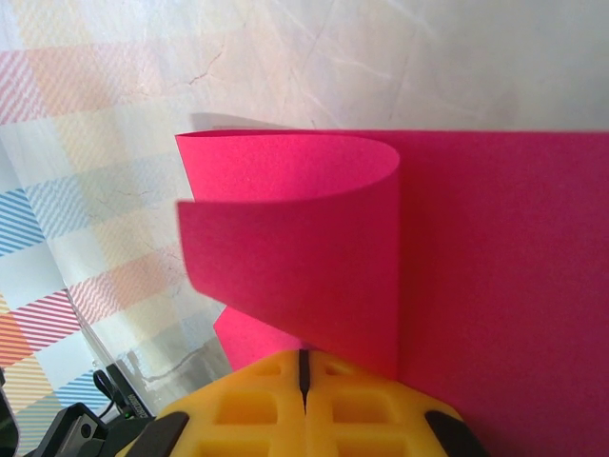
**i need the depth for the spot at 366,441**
roughly 5.7 cm

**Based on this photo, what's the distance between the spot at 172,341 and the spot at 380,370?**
roughly 14.8 cm

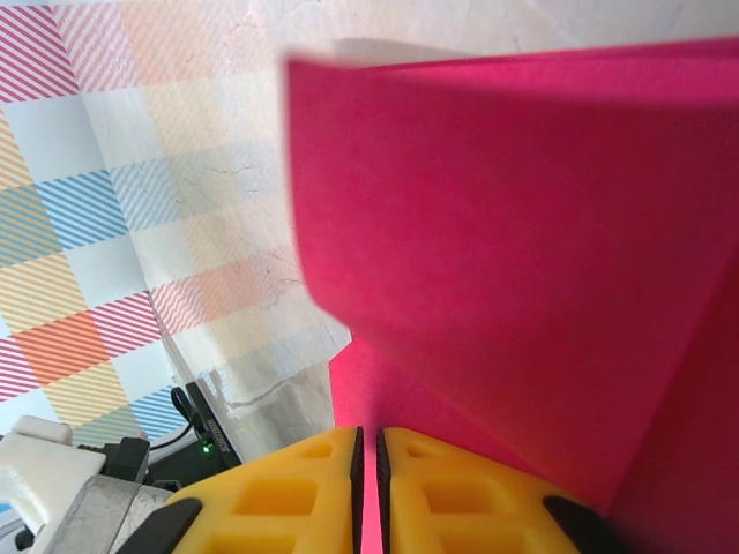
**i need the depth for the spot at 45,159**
roughly 51.4 cm

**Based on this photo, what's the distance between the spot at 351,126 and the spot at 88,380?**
roughly 70.1 cm

